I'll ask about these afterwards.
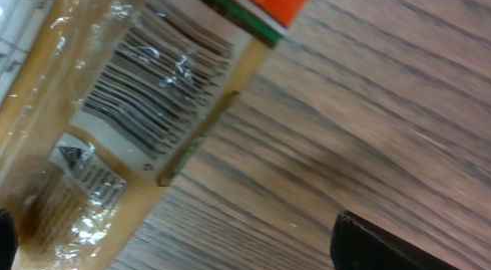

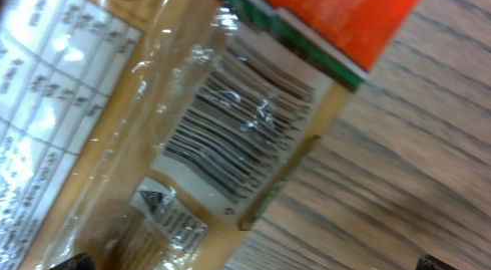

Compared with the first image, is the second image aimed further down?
no
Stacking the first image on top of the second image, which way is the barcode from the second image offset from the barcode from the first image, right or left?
right
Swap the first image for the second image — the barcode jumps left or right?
right
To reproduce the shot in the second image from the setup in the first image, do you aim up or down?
up
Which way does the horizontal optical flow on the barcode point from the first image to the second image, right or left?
right
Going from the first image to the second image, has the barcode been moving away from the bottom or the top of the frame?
the top
